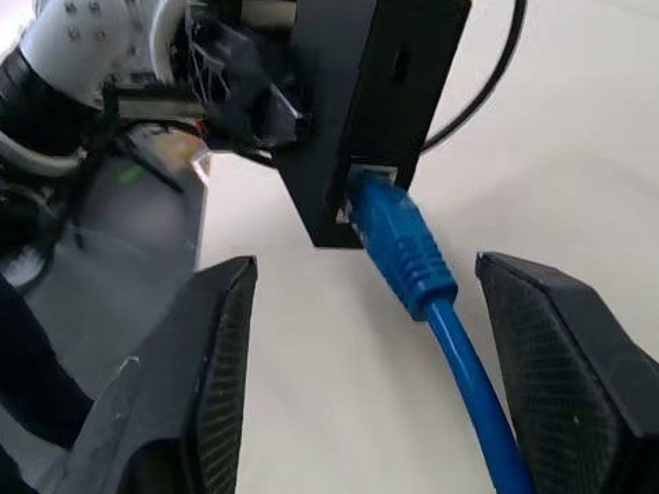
- Compute the norm of the vector from the point at (2, 240) to the point at (231, 8).
[1] 0.064 m [2] 0.111 m [3] 0.037 m [4] 0.193 m
- 4
- Distance from the point at (326, 155) to the point at (412, 242)?
[1] 0.036 m [2] 0.026 m
- 1
- Any idea how far the point at (520, 469) is from the point at (24, 62)?
[1] 0.282 m [2] 0.420 m
- 1
- depth of the point at (205, 309)
[1] 0.018 m [2] 0.075 m [3] 0.153 m [4] 0.037 m
- 2
- The point at (412, 242) closer than 0.045 m to the lens?
[1] Yes [2] No
- 2
- Need the farther of the point at (2, 240) and the point at (520, 469) from the camera.
[1] the point at (520, 469) [2] the point at (2, 240)
- 2
